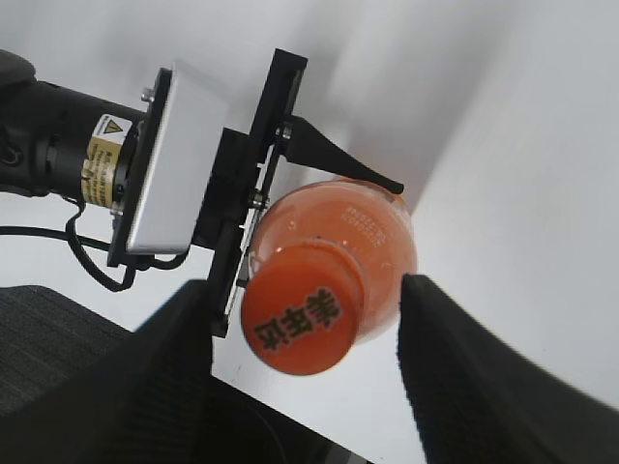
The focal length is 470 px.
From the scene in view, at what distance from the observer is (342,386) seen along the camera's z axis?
14.46 inches

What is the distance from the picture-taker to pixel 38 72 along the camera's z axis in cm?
39.0

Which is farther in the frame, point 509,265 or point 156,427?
point 509,265

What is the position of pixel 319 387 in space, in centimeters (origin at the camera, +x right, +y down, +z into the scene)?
(0.6, 13.5, 37.2)

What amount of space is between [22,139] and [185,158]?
0.362 feet

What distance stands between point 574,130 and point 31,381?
4.743 ft

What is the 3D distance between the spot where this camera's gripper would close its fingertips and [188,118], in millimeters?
94

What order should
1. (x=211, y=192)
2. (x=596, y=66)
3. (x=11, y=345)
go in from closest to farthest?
(x=211, y=192) → (x=596, y=66) → (x=11, y=345)

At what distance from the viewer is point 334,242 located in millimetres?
128

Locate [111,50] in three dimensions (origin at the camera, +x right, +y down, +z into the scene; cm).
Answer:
(-15.6, -12.8, 37.4)

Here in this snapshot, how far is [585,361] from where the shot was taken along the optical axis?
0.33 meters

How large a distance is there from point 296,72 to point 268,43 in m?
0.10

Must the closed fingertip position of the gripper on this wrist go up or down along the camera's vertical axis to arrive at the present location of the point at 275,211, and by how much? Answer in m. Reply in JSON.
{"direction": "up", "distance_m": 0.026}

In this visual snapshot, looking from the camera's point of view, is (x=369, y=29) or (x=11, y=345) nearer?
(x=369, y=29)

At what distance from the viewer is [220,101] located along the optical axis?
0.594ft

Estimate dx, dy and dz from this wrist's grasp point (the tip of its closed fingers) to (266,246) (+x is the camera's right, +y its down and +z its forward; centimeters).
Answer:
(-1.4, -1.4, 4.0)

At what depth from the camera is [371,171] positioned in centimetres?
26.0

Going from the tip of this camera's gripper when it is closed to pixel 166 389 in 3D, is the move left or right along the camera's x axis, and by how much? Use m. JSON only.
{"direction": "left", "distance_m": 0.025}

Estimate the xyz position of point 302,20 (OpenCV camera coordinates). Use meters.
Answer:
(-0.007, -0.138, 0.341)

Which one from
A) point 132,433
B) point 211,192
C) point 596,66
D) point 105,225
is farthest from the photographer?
point 105,225

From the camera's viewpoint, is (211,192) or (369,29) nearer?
(211,192)

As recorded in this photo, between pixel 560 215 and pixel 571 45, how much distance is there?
0.358 feet

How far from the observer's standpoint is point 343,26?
13.18 inches

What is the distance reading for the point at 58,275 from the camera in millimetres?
403

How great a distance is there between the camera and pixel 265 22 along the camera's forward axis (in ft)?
1.14

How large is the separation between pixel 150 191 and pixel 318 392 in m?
0.25

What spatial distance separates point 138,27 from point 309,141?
20.2 cm
